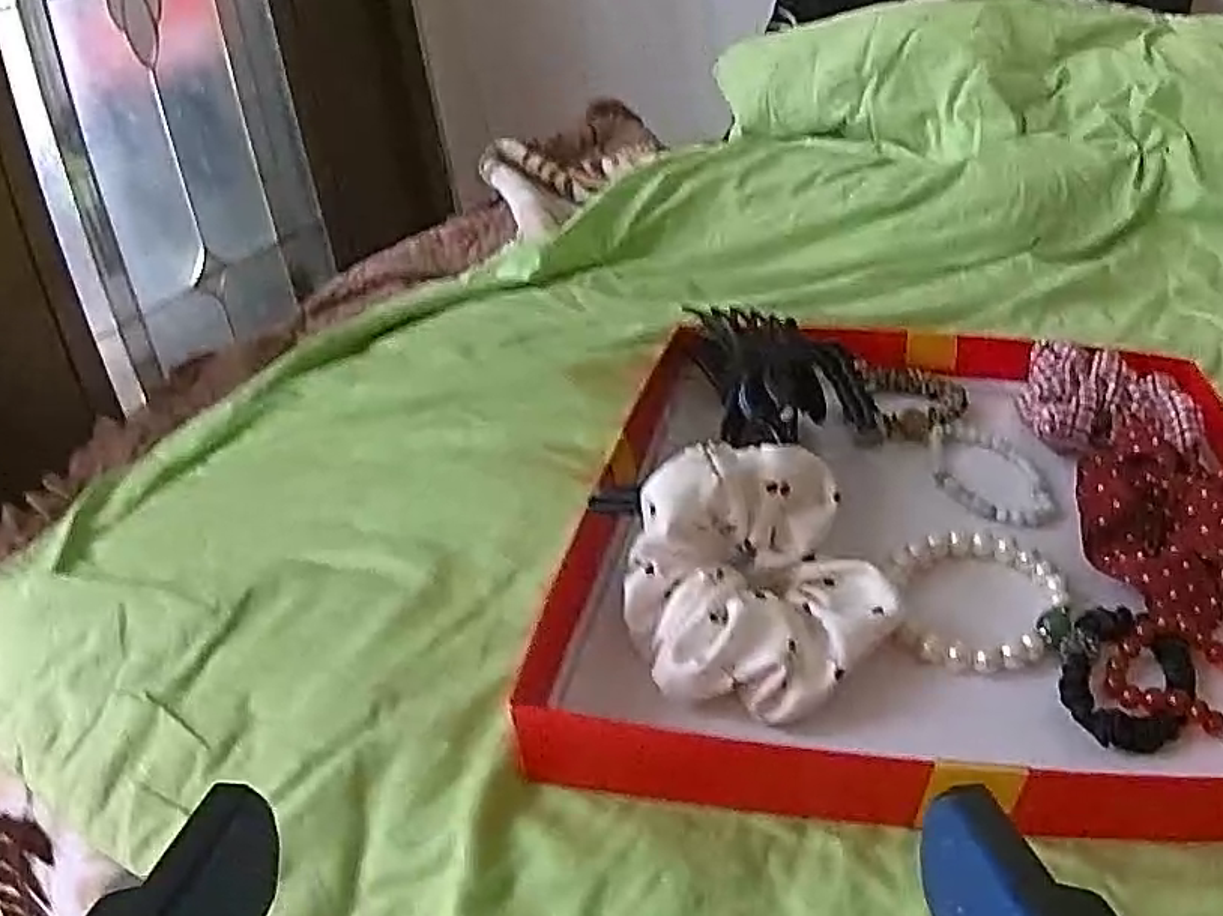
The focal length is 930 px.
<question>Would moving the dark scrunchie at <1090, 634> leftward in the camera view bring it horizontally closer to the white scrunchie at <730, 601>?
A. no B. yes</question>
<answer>B</answer>
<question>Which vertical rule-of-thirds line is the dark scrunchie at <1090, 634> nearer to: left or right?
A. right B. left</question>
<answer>A</answer>
